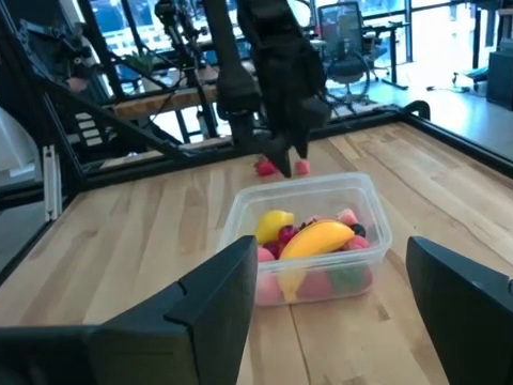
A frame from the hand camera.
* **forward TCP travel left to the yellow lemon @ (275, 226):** 28.2 centimetres
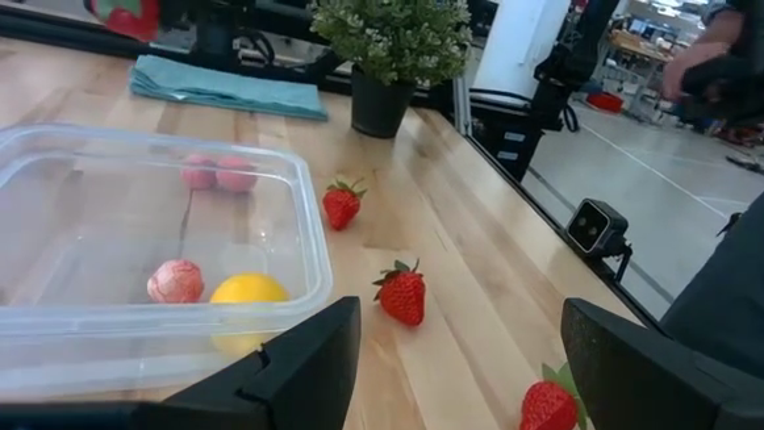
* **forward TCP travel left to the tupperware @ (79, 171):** 17.9 centimetres
